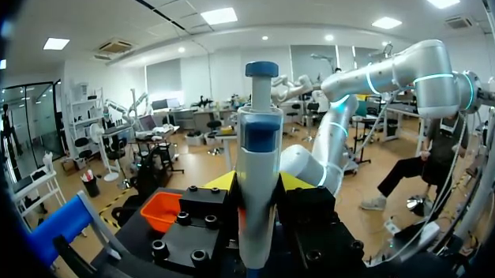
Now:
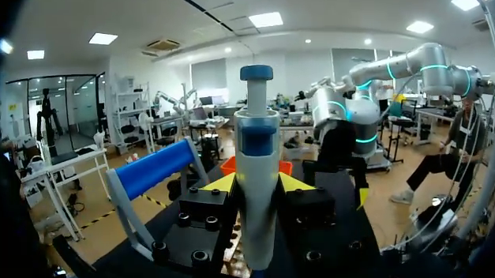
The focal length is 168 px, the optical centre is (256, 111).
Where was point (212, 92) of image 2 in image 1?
[168, 94]
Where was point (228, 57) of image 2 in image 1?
[182, 57]
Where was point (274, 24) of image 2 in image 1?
[228, 21]
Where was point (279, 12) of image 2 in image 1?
[233, 7]
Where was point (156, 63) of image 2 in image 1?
[110, 67]
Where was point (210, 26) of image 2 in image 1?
[161, 25]
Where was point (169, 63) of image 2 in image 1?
[123, 66]
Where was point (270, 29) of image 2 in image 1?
[224, 26]
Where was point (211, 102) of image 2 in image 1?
[166, 105]
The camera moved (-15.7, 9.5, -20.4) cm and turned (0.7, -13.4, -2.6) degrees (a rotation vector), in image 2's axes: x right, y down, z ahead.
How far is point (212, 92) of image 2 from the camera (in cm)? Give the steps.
Same point in image 1: (168, 94)
Lens distortion: too large to triangulate
Estimated depth ~ 602.5 cm
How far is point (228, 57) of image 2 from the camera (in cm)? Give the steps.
Same point in image 1: (182, 57)
Lens distortion: too large to triangulate
Estimated depth ~ 572.9 cm
